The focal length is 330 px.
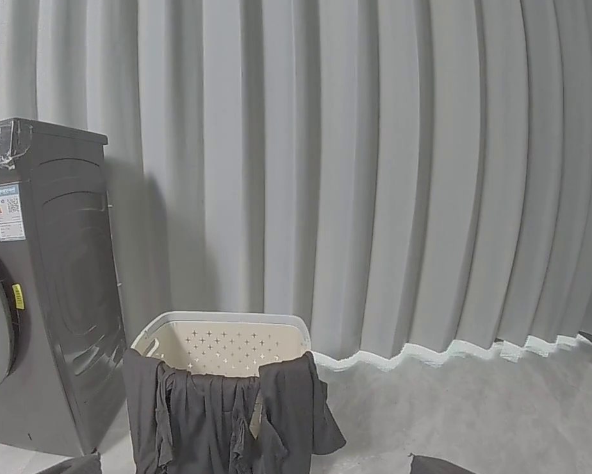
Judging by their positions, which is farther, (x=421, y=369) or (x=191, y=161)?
(x=421, y=369)

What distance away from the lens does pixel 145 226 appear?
1134 mm

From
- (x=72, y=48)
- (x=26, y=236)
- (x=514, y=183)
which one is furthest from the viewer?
(x=514, y=183)

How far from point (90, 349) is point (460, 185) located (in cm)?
132.5

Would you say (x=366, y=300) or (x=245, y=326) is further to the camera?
(x=366, y=300)

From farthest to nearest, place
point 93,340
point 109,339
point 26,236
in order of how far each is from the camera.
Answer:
point 109,339 > point 93,340 > point 26,236

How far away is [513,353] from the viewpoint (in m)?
1.332

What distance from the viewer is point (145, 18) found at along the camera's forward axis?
0.998m

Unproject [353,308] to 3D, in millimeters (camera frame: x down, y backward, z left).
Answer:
(263, -1226, -220)

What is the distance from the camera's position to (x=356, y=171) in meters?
1.126

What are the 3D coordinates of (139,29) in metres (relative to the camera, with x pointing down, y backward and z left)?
(-0.750, -1.019, 0.517)

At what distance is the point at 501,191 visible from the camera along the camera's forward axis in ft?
4.038

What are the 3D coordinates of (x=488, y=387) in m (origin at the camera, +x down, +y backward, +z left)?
(0.531, -1.096, -0.741)

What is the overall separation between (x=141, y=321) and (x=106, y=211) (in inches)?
18.30

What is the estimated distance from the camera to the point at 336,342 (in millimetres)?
1235

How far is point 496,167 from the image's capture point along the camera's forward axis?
4.010 ft

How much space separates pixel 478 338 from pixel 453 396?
394 millimetres

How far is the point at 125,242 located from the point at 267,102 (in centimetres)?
68.1

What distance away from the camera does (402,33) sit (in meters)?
1.081

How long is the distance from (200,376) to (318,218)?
0.745 metres

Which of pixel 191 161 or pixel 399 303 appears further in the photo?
pixel 399 303

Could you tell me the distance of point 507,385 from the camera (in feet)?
3.609

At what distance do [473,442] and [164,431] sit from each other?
2.813 feet
